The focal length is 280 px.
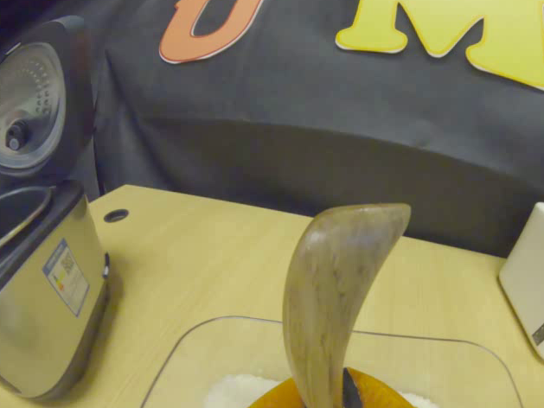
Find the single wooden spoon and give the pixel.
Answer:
[324,312]

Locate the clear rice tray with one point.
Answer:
[454, 364]

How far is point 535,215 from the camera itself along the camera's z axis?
263mm

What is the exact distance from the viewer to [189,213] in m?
0.486

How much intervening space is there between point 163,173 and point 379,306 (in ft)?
2.000

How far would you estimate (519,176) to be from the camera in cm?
31.4

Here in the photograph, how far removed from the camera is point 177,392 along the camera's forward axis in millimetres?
171

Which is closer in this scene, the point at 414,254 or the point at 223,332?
the point at 223,332

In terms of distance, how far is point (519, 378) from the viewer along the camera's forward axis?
0.154 m

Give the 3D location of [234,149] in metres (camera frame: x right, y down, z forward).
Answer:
(-0.076, -0.126, 0.557)

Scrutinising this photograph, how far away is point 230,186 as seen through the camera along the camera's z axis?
0.602m

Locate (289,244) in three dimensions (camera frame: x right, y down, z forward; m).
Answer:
(0.024, 0.063, 0.397)

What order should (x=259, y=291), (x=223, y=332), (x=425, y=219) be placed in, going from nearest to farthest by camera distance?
(x=223, y=332) < (x=259, y=291) < (x=425, y=219)

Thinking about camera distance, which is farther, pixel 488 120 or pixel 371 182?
pixel 371 182

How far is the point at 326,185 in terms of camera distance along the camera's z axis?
497 mm

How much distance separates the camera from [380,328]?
25.0 centimetres

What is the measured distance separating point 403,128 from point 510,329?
359 millimetres

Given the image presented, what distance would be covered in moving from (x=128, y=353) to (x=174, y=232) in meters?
0.237
